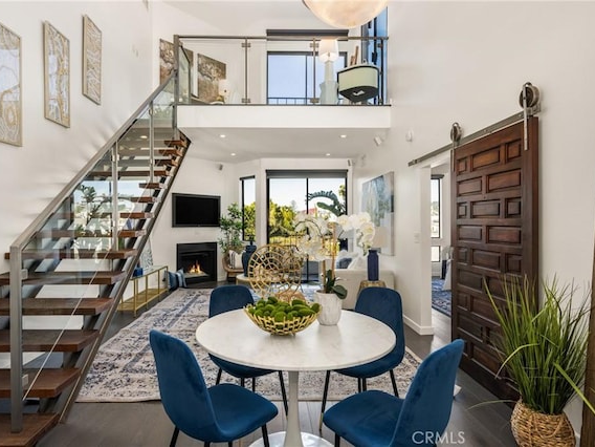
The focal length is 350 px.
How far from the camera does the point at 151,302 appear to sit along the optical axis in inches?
227

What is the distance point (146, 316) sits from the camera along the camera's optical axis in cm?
494

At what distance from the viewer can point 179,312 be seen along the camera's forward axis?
5.23 m

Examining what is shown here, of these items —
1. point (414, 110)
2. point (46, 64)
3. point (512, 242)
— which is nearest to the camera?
point (512, 242)

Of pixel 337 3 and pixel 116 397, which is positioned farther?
pixel 116 397

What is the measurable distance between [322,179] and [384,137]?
3022 mm

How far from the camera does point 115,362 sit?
10.7ft

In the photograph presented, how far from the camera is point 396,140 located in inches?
200

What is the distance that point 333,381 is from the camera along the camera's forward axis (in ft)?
9.73

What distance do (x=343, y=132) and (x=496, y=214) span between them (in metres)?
3.24

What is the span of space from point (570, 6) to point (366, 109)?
3.24m

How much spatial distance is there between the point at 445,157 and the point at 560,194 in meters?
1.63

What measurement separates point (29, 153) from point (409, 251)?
14.5ft

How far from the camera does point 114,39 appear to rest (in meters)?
5.22

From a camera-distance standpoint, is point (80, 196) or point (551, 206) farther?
point (80, 196)

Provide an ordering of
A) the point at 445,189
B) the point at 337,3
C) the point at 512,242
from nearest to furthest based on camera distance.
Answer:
the point at 337,3 < the point at 512,242 < the point at 445,189

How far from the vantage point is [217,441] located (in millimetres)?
1412

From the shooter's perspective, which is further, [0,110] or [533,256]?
[0,110]

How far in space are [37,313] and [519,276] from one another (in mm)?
3278

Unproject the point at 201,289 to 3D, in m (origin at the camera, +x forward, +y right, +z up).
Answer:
(7.22, -2.01, -1.37)

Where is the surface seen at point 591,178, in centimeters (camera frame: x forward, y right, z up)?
(194, 160, 24)

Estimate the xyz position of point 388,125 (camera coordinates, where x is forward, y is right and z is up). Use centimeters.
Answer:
(525, 135, 147)

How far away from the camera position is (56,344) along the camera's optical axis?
7.44ft
